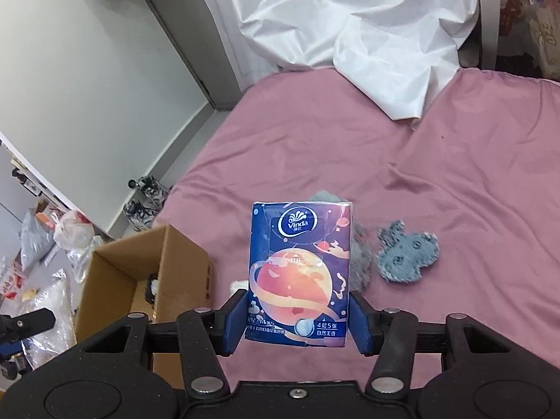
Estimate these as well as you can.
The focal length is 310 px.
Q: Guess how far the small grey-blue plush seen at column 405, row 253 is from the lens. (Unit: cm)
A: 27.0 centimeters
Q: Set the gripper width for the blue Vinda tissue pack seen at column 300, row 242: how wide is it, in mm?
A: 42 millimeters
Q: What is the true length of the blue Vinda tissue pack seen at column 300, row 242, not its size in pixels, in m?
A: 0.060 meters
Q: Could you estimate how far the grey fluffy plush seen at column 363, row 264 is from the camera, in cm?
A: 28.7 centimeters
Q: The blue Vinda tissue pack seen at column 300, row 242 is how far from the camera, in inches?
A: 5.1 inches
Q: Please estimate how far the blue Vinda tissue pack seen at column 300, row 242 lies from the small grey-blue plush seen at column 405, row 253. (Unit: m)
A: 0.172 meters
